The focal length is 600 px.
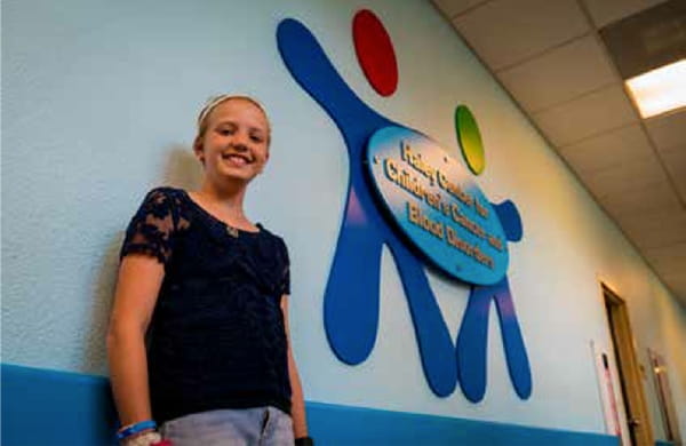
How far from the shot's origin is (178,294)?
1009 mm

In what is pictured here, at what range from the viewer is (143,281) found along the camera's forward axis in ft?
3.14

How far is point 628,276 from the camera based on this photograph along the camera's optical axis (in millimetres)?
5523

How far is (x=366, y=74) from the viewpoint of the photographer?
208 centimetres

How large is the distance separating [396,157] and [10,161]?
1.32m

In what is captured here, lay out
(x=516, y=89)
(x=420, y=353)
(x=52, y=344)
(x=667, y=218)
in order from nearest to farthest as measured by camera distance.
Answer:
(x=52, y=344), (x=420, y=353), (x=516, y=89), (x=667, y=218)

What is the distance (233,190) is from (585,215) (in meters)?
3.90

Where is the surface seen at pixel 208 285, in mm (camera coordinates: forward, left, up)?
(1031, 231, -107)

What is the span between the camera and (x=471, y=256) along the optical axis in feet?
7.80

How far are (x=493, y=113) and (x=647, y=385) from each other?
3352mm

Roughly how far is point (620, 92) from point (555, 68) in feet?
1.78

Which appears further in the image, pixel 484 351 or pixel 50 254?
pixel 484 351

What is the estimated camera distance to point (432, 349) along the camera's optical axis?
1997 mm

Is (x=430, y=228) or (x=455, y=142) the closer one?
(x=430, y=228)

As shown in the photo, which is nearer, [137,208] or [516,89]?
[137,208]

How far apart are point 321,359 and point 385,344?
335mm

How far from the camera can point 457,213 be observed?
7.79 ft

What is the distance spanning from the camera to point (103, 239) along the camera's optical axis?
3.44ft

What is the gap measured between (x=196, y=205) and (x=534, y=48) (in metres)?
2.56

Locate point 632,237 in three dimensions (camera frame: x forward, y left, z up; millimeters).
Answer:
(5789, -2803, -138)

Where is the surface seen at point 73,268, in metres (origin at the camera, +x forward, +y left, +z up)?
(0.99, 0.44, -0.07)

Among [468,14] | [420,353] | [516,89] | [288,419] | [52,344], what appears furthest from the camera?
[516,89]

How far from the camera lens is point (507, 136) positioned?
10.9ft
